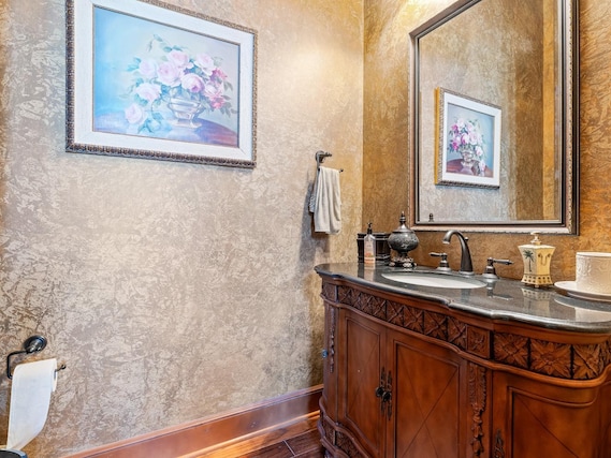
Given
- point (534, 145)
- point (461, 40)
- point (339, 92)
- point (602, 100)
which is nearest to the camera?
point (602, 100)

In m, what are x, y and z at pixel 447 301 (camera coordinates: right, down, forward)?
(0.41, 0.21, 0.89)

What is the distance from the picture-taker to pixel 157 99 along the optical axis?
1493mm

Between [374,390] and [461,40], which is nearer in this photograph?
[374,390]

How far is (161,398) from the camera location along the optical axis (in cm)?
152

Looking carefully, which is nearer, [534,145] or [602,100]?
[602,100]

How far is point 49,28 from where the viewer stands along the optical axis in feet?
4.32

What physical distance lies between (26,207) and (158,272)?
0.58 m

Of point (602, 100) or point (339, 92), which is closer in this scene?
point (602, 100)

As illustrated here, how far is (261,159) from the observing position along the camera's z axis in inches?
68.7

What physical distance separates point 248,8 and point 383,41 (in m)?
0.84

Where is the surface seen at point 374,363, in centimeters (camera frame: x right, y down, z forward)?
(27, 53, 123)

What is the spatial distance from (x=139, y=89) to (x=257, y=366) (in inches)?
60.7

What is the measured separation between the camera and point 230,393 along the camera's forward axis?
5.50 ft

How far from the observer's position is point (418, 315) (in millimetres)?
1024

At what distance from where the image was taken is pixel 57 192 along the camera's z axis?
1.33 meters

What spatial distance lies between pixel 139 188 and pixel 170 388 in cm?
99

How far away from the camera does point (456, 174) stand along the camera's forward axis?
1581 millimetres

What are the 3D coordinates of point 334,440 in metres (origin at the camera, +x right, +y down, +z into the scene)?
(0.14, 1.00, 1.46)

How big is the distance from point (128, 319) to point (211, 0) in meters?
1.64

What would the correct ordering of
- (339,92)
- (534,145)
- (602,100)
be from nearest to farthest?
(602,100) → (534,145) → (339,92)

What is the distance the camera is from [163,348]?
152 cm

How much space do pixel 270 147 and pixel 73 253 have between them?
1.07 m
